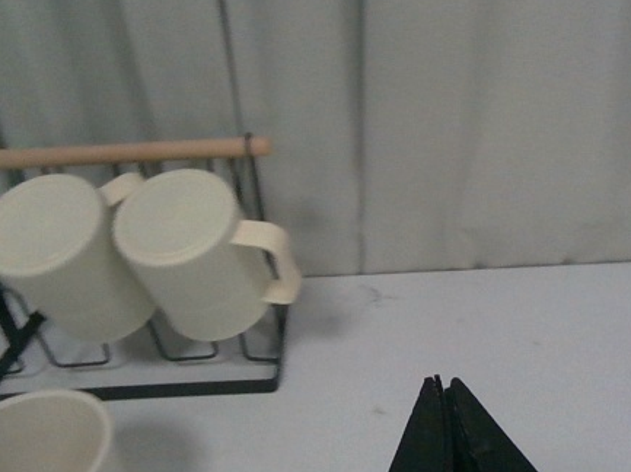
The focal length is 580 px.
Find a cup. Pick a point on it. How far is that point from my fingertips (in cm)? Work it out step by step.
Where the fingertips would meet: at (418, 389), depth ≈ 10.0 cm
Cup: at (182, 233), depth ≈ 34.3 cm
Ahead = object depth - fingertip depth = 34.3 - 10.0 = 24.3 cm
Right of the fingertips ≈ -12.0 cm
Down from the fingertips ≈ -3.7 cm
Straight-line distance = √(ahead² + right² + down²) = √(24.3² + (-12.0)² + (-3.7)²) = 27.4 cm
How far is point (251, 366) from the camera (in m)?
0.466
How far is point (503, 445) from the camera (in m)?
0.080
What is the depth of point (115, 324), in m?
0.392
